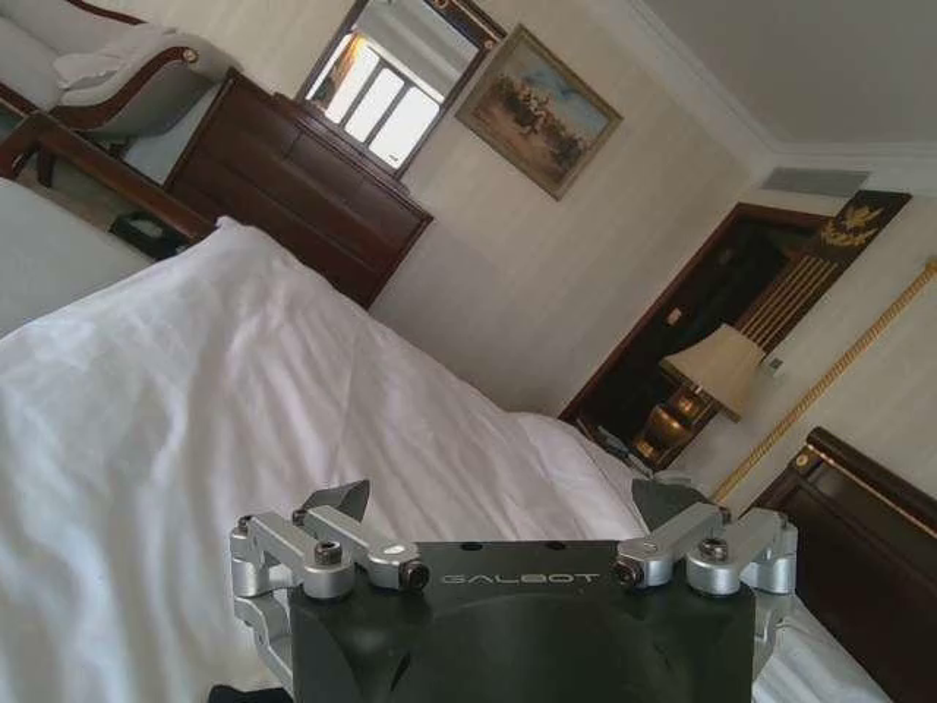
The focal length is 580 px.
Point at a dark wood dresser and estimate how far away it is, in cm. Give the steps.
Location: (261, 164)
Edges: (198, 129), (406, 252)
Apparent size = √((406 - 198)² + (252 - 129)²) = 242 px
Actual size ≈ 114.3 cm
Depth = focal length · actual size / apparent size = 580 · 114.3 / 242 = 273.9 cm
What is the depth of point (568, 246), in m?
3.647
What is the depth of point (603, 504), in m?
1.400
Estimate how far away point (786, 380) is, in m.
2.578
